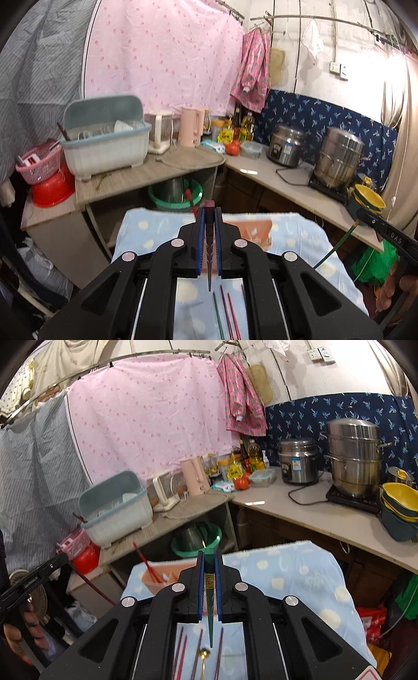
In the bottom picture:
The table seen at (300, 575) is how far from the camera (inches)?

14.5 in

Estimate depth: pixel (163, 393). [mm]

859 mm

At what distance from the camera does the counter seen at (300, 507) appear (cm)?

64.4 cm

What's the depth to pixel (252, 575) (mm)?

429 mm

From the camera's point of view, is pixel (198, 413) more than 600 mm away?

Yes

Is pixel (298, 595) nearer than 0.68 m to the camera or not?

Yes

